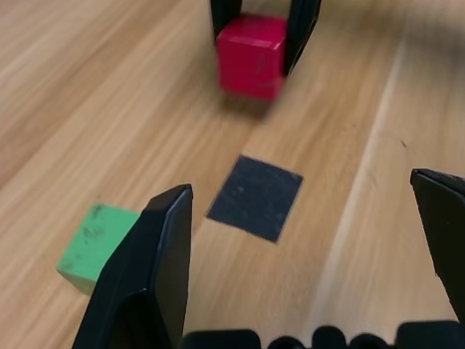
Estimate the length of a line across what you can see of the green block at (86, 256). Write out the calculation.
Real size ≈ 4.4 cm
Edges: (70, 282), (117, 208)
Size in the image = √((117 − 70)² + (282 − 208)²) = 88 px
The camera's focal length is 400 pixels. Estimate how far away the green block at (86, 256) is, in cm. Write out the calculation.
Depth = focal length × real size ÷ size in the image = 400 × 4.4 ÷ 88 = 20.0 cm
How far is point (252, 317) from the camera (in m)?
0.218
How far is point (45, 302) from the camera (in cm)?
22.3
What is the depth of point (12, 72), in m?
0.337
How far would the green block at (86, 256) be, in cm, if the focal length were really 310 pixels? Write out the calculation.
Depth = focal length × real size ÷ size in the image = 310 × 4.4 ÷ 88 = 15.5 cm
